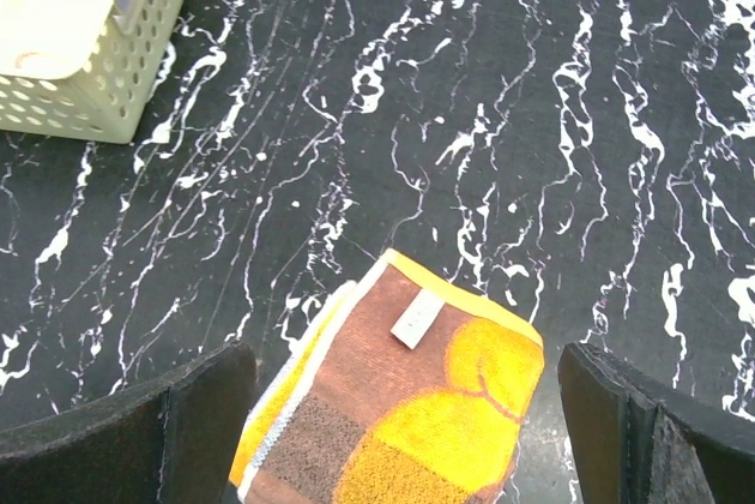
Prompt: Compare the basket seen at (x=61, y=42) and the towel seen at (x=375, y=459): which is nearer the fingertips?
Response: towel

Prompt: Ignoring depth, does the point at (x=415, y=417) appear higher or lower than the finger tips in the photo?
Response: lower

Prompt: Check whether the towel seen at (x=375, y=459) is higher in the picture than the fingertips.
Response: no

